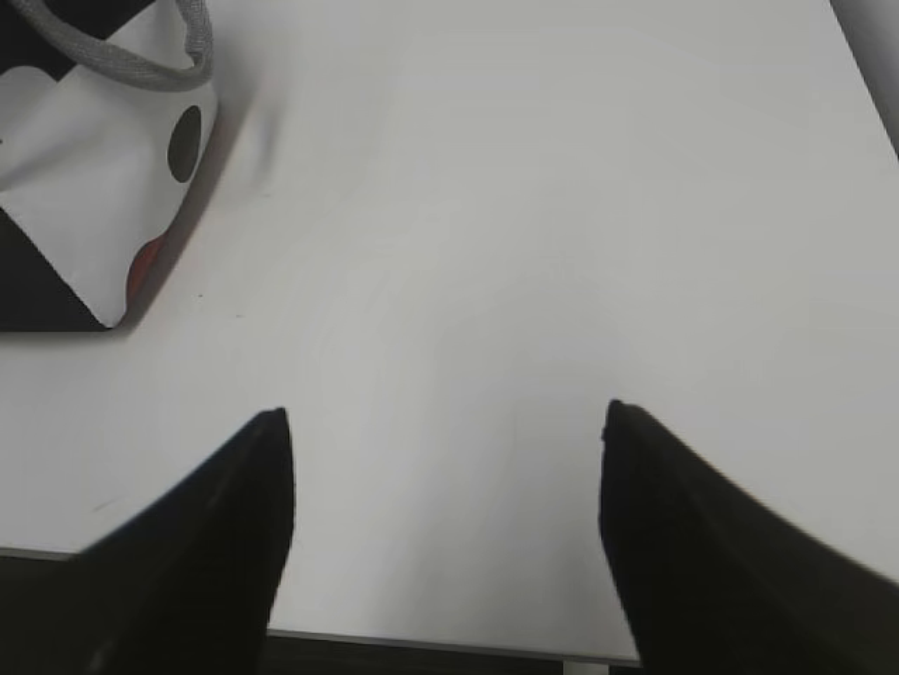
lateral delta fingertips to the bag at (104, 125) -> left: 0.171 m
lateral delta fingertips to the grey strap handle -> left: 0.156 m
Given the gripper's current pointing direction, how far ahead of the fingertips is the bag at (104, 125)? -> about 0.271 m
